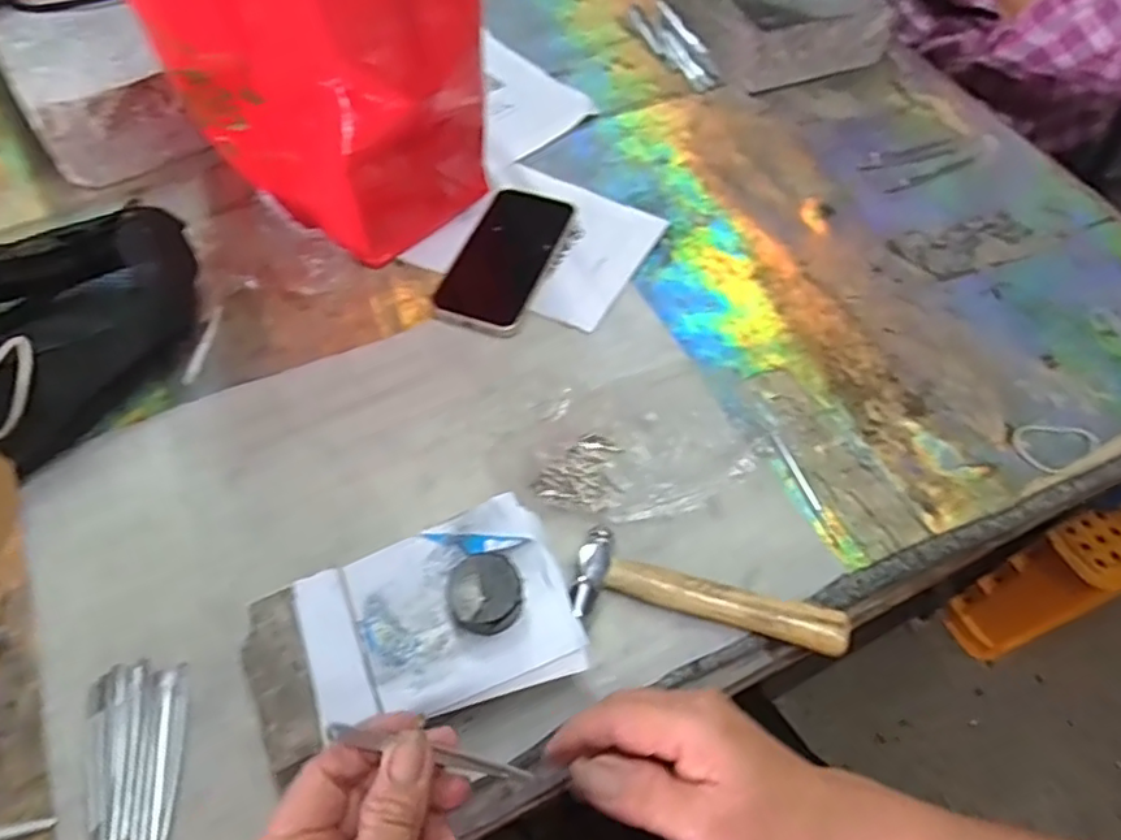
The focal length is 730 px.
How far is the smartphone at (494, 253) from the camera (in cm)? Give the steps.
Edge pixels: (539, 194), (468, 326)
Actual size across the view ≈ 11.9 cm
Size in pixels = sqrt((539 - 468)^2 + (326 - 194)^2) = 150 px
Depth = focal length * actual size / size in pixels = 730 * 11.9 / 150 = 57.9 cm
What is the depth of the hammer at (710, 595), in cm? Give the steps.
Edge pixels: (575, 575), (847, 616)
Actual size across the view ≈ 16.3 cm
Size in pixels = sqrt((847 - 575)^2 + (616 - 575)^2) = 275 px
Depth = focal length * actual size / size in pixels = 730 * 16.3 / 275 = 43.3 cm
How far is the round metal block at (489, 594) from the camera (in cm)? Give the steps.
Edge pixels: (488, 551), (488, 636)
Actual size across the view ≈ 4.4 cm
Size in pixels = 636 - 551 = 85 px
Depth = focal length * actual size / size in pixels = 730 * 4.4 / 85 = 37.8 cm
